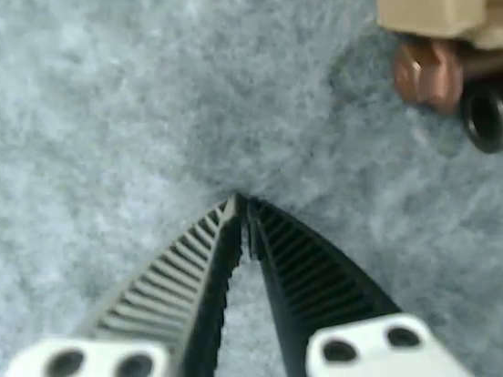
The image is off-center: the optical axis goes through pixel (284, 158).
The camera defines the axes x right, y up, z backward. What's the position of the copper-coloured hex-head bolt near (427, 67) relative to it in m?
[0.030, 0.019, -0.085]
